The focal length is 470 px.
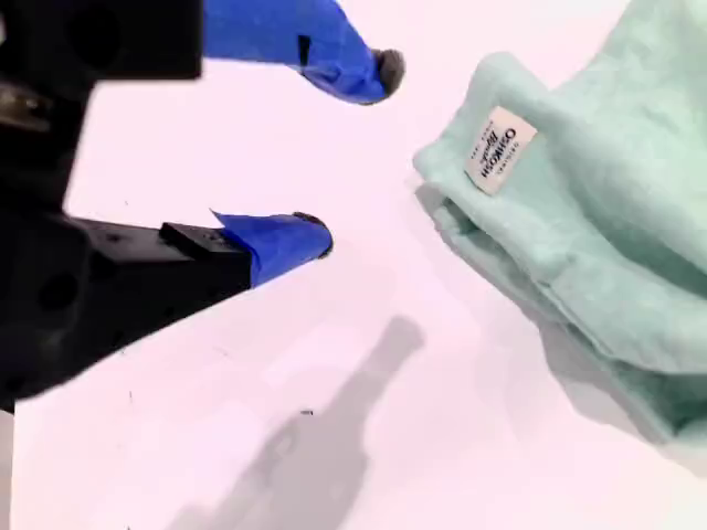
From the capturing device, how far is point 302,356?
207mm

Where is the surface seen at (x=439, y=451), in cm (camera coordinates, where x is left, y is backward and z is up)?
(-1.9, -15.0, -6.7)

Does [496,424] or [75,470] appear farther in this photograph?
[75,470]

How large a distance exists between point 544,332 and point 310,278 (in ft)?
0.390

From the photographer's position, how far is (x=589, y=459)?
0.421 ft

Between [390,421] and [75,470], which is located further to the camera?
[75,470]

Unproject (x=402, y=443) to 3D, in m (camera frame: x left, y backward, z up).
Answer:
(-0.008, -0.158, -0.068)

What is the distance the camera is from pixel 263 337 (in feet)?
0.746

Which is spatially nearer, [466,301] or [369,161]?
[466,301]

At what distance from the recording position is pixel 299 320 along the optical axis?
221mm

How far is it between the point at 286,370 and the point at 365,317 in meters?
0.043

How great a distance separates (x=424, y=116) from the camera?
0.272 meters

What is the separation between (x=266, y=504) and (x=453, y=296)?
0.106 metres

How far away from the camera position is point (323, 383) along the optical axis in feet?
0.627

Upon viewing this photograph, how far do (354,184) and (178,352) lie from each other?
136 millimetres

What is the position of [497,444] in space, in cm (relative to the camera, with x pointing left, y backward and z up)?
(-3.5, -14.3, -6.2)

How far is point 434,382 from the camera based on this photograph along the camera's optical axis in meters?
0.166

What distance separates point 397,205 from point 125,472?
0.598 feet

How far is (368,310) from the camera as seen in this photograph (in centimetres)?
20.4

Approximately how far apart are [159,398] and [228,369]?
1.67 inches

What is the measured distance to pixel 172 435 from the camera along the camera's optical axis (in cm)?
21.7
